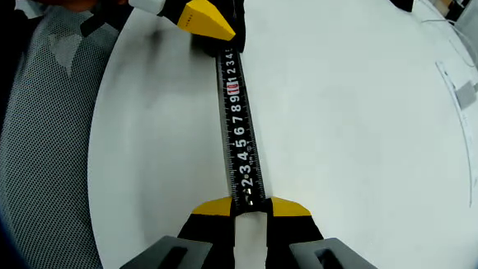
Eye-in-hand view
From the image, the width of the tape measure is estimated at 2 cm.
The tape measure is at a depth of 12 cm.
